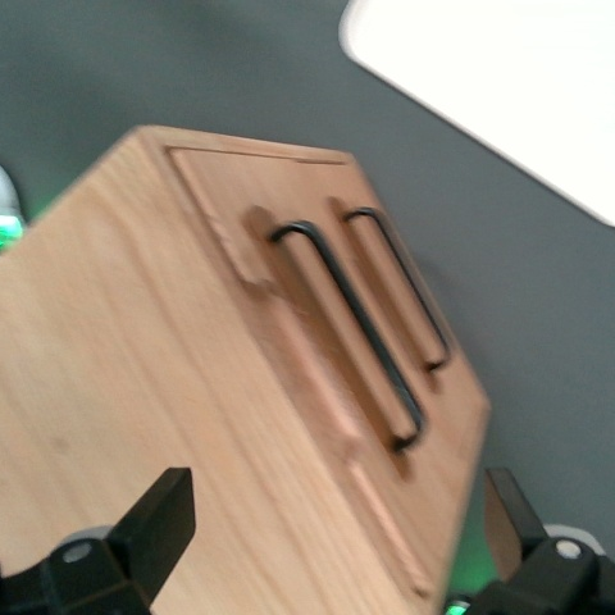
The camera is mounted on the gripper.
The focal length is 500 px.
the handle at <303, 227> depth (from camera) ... 31.1 cm
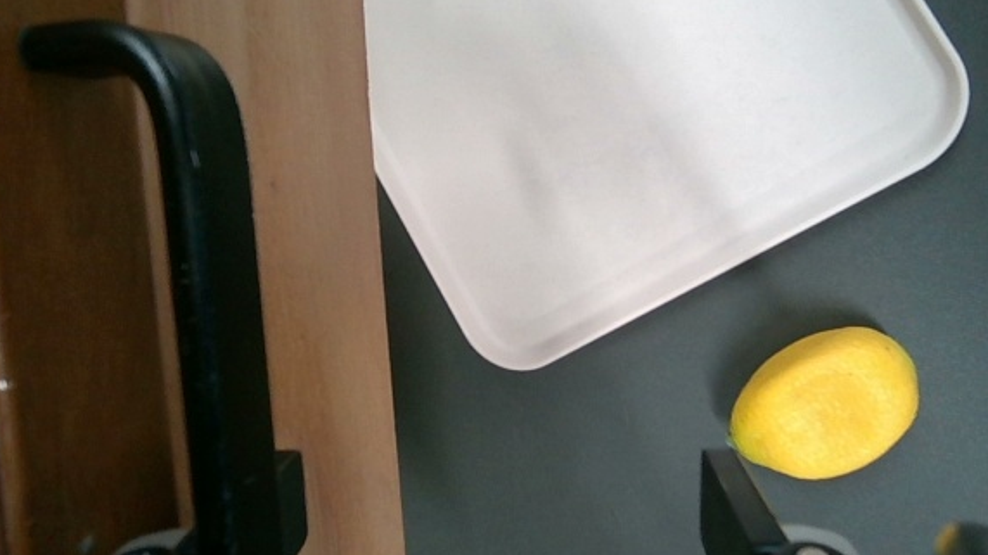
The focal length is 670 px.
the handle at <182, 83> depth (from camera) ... 10.2 cm
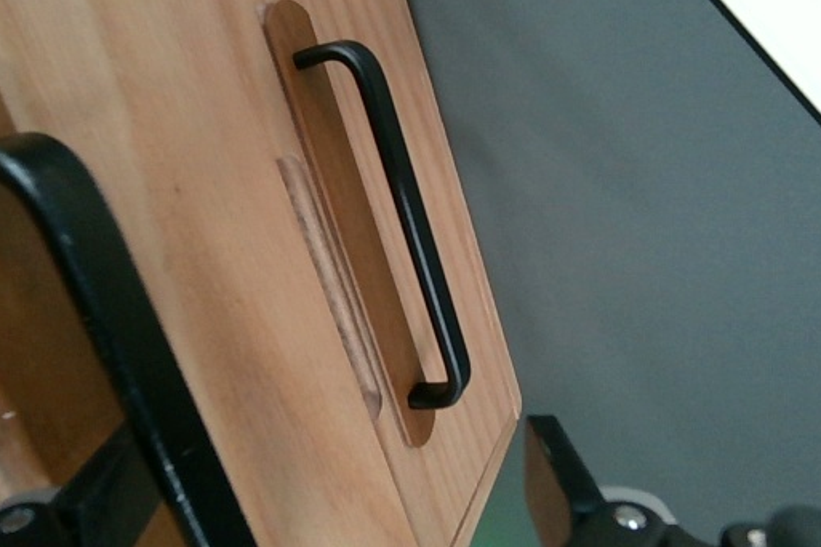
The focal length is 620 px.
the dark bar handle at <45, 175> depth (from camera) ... 11.4 cm
